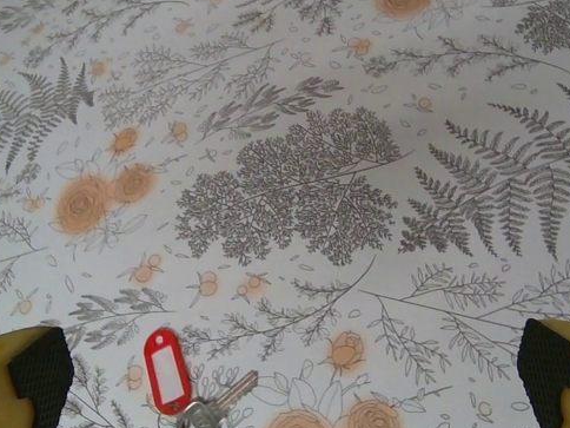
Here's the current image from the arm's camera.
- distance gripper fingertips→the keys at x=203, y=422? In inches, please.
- approx 7.9 inches
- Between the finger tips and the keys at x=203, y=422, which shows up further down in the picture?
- the keys at x=203, y=422
